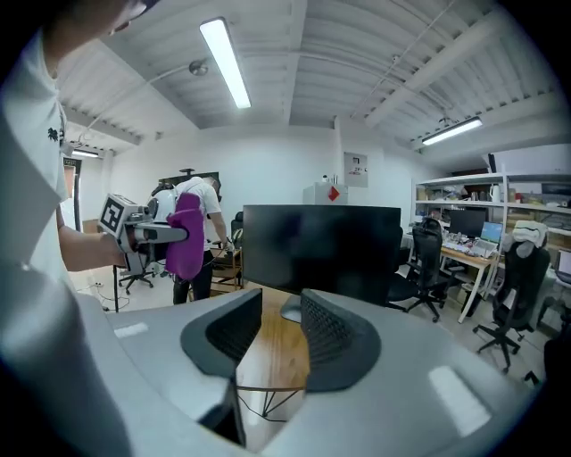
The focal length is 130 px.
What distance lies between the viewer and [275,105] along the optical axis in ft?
5.148

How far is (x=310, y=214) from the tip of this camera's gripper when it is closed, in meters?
0.336

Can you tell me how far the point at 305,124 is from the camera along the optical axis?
1.930 m

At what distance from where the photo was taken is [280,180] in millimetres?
2056

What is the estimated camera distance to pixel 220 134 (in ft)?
6.168

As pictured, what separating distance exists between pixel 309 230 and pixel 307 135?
85.94 inches

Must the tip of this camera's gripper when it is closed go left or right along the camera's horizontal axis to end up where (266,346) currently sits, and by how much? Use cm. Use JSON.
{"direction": "left", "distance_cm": 4.8}

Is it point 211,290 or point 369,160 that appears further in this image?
point 369,160

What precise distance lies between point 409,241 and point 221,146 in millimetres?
3986

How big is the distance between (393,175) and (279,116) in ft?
7.524

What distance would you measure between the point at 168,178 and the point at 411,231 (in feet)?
14.811

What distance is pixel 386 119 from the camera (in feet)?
5.202

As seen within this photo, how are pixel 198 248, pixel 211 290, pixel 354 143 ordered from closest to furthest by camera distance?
1. pixel 198 248
2. pixel 211 290
3. pixel 354 143

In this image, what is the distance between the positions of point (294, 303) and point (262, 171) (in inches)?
77.33

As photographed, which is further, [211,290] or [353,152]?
[353,152]

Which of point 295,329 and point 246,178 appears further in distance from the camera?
point 246,178

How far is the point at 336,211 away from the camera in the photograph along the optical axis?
0.382m

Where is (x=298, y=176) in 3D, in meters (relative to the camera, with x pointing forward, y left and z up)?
(2.049, -0.209, 0.812)

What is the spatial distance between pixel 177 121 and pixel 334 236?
285.9 centimetres

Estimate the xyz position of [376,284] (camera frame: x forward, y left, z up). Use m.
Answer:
(0.349, -0.279, -0.172)

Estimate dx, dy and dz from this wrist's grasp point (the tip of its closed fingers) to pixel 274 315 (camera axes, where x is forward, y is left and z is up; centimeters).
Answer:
(34.3, 3.3, -27.2)

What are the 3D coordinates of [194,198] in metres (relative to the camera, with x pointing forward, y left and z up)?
(0.207, 0.158, 0.051)

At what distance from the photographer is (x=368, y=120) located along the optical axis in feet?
5.386

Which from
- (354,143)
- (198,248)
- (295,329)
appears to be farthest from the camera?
(354,143)

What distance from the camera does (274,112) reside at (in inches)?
67.46

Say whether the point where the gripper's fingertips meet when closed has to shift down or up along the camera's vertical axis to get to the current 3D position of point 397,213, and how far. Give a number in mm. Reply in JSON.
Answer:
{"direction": "up", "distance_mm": 92}

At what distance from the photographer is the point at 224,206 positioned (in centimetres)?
209.5
